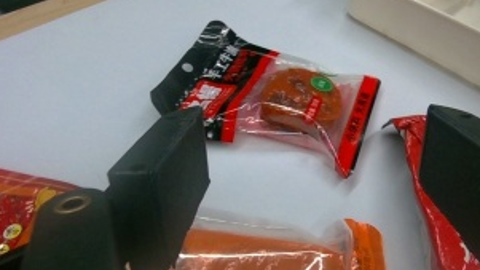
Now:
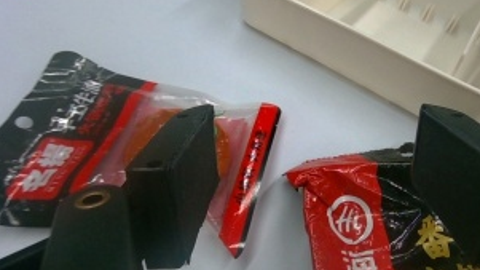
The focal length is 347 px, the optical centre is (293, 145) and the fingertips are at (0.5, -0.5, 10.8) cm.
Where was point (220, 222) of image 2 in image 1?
[336, 150]
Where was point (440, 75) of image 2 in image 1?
out of view
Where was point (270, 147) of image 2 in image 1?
[372, 107]
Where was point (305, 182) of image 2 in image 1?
[408, 125]
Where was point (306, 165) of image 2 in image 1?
[407, 117]
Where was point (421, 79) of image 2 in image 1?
out of view
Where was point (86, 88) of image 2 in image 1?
[228, 50]
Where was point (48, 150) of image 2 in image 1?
[203, 89]
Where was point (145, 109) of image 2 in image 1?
[274, 68]
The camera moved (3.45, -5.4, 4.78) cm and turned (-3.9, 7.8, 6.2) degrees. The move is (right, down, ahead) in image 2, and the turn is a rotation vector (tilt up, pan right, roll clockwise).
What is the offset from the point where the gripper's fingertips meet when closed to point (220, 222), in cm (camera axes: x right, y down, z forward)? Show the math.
Same point in image 1: (336, 150)
Lens distortion: small
Without the rotation = (336, 150) rotated by (3.9, -7.8, -6.2) degrees = (288, 124)
Disparity in y = 124 − 222 = -98 px
Pixels from centre = 124 − 145 = -21 px
Depth = (focal length × move down − pixels from centre × move ahead) / disparity = (347 × (-5.4) − (-21) × 4.78) / (-98) = (-1873.8 − (-100.38)) / (-98) = -1773.42 / (-98) = 18.1 cm
Right of the camera = (x − centre x) × depth / focal length = (220 − 293) × 18.1 / 347 = -3.8 cm
Down from the camera = (y − centre y) × depth / focal length = (222 − 145) × 18.1 / 347 = 4.0 cm
From the fingertips = (right, down, depth) − fingertips = (-3.8, 4.0, 18.1) − (0.5, -0.5, 10.8) = (-4.3, 4.5, 7.3) cm
Between the fingers? no
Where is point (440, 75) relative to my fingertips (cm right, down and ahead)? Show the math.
Same point in image 1: out of view, so can't triangulate
Depth ≈ 21.4 cm
Right of the camera = (x − centre x) × depth / focal length = (440 − 293) × 21.4 / 347 = 9.1 cm
Down from the camera = (y − centre y) × depth / focal length = (75 − 145) × 21.4 / 347 = -4.3 cm
From the fingertips = (right, down, depth) − fingertips = (9.1, -4.3, 21.4) − (0.5, -0.5, 10.8) = (8.6, -3.8, 10.6) cm
Between the fingers? no
